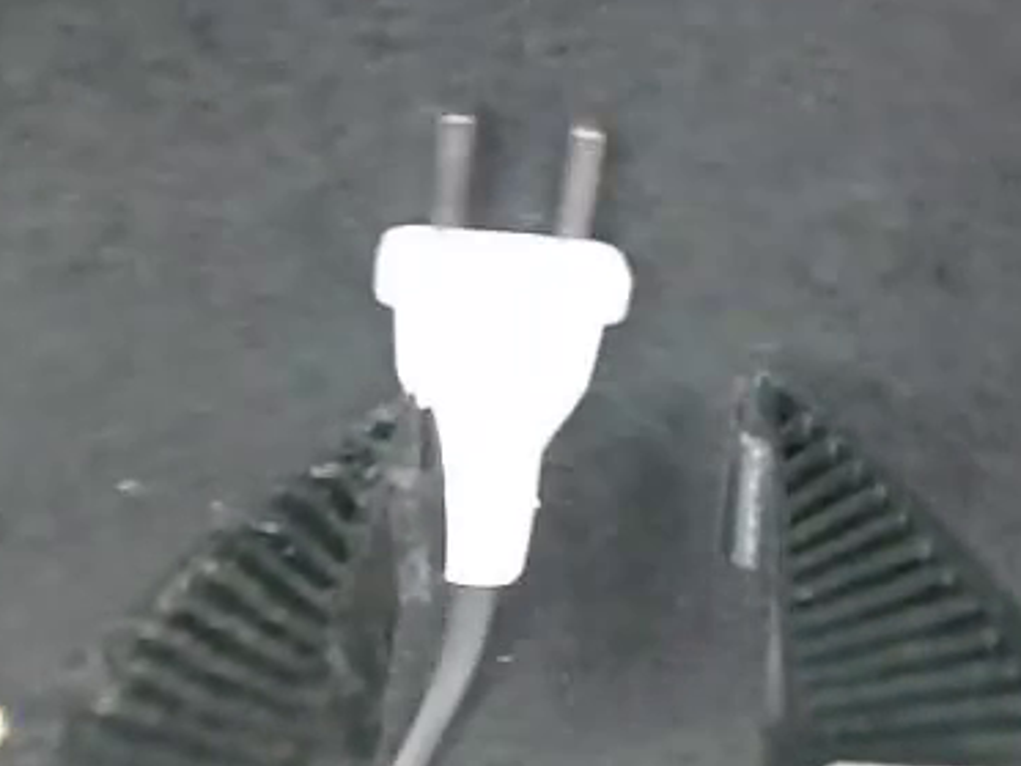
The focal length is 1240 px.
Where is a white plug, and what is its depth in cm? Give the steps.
Position in the image: (503, 314)
Endpoints: (396, 351), (596, 351)
Span in the image = 596 - 396 = 200 px
Real span ≈ 2.0 cm
Depth = focal length × real span / span in the image = 1240 × 2.0 / 200 = 12.4 cm
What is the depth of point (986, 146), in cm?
12.8
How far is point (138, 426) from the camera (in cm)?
14.2
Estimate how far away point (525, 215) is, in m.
0.131
